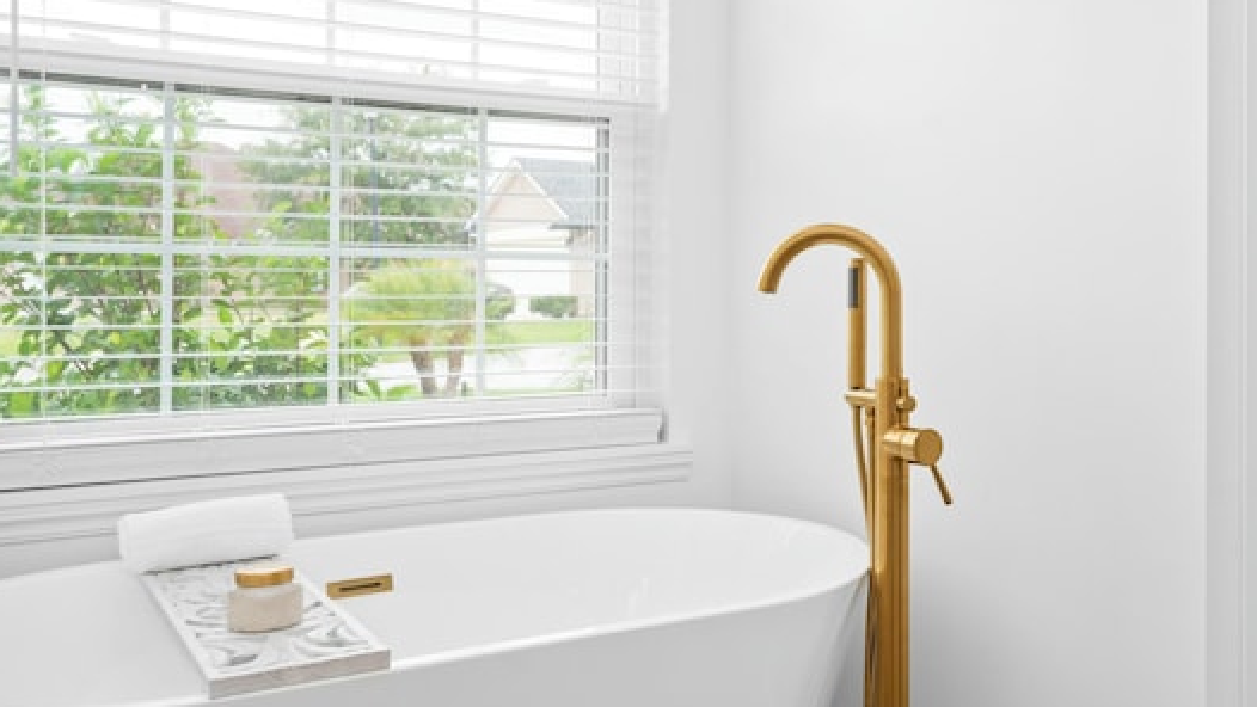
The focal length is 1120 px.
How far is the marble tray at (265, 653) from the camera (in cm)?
142.3
